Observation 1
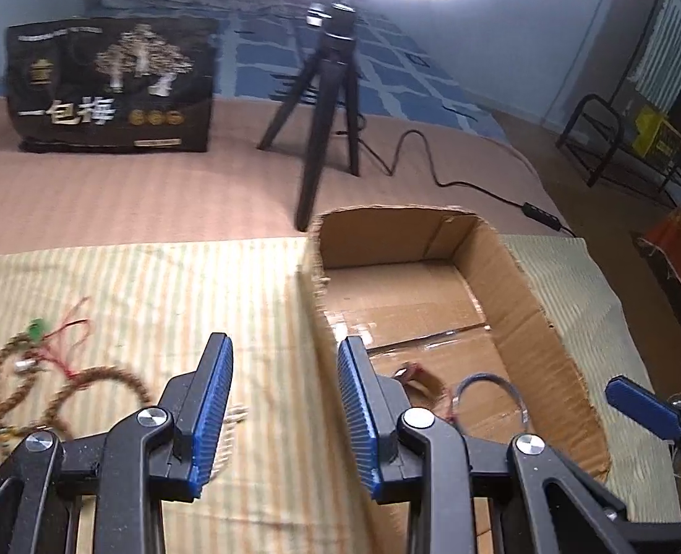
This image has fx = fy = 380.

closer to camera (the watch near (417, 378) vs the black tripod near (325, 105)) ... the watch
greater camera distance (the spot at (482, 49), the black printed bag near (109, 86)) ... the spot at (482, 49)
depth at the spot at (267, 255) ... 305 millimetres
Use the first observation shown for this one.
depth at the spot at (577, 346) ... 347 millimetres
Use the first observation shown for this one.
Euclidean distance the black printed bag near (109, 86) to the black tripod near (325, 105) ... 214 millimetres
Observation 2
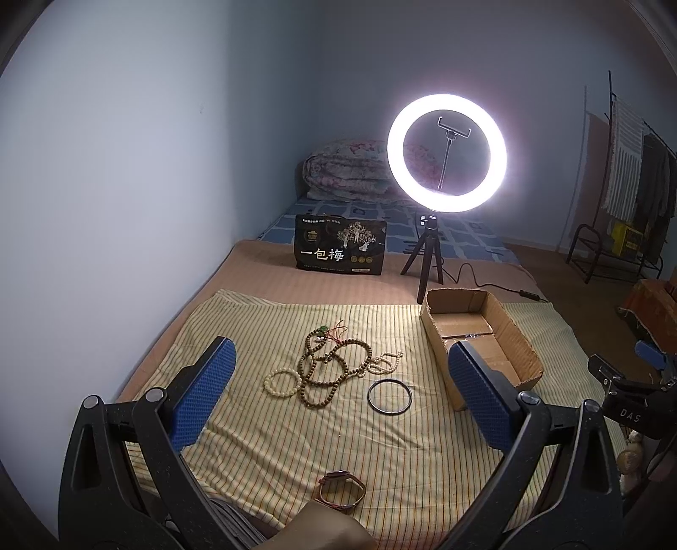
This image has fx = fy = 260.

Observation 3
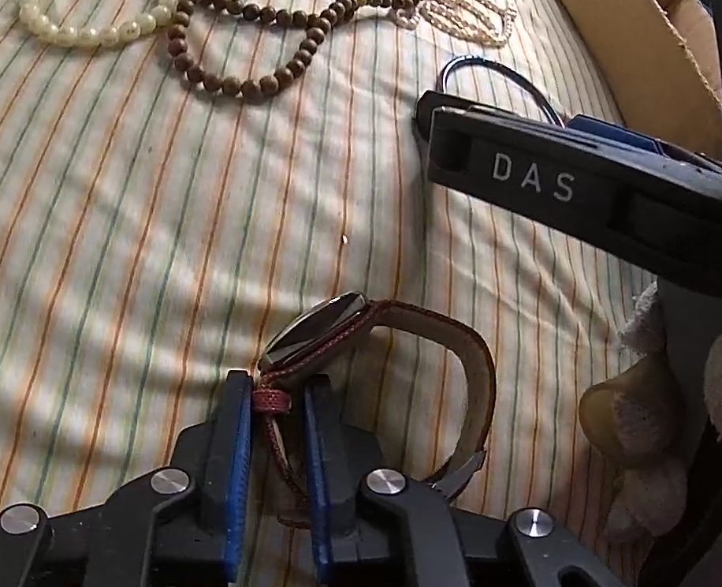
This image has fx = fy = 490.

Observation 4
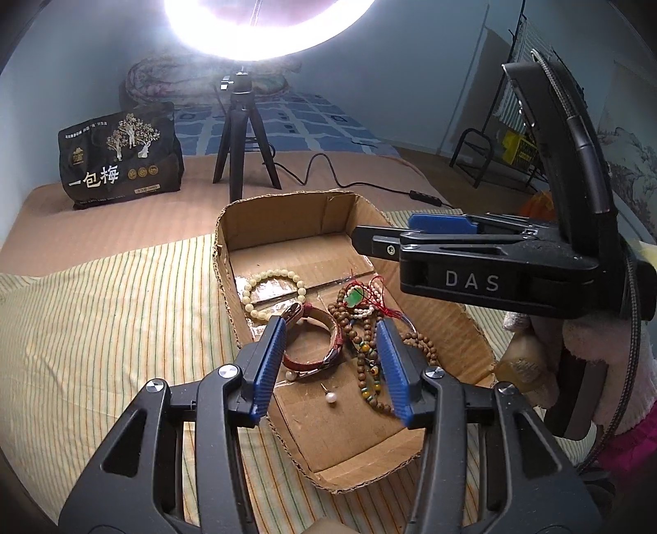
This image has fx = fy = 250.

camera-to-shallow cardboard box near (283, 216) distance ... 275 millimetres
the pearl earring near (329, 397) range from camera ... 177 millimetres
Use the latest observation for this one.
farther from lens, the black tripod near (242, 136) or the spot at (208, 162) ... the spot at (208, 162)
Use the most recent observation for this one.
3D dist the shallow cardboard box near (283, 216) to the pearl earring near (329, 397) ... 191 millimetres
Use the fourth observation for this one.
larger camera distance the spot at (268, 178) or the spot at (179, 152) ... the spot at (268, 178)
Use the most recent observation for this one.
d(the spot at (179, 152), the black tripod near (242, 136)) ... 147 millimetres
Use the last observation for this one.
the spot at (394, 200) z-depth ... 436 millimetres
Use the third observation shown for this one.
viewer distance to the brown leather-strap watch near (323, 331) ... 118 millimetres
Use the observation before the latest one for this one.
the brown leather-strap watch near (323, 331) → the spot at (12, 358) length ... 77 millimetres
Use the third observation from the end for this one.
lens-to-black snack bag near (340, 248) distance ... 662 millimetres
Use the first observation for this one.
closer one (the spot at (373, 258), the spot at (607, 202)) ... the spot at (373, 258)
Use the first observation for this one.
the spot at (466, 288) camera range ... 340 millimetres
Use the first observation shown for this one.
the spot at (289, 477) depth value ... 207 millimetres
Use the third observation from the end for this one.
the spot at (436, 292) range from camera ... 515 millimetres
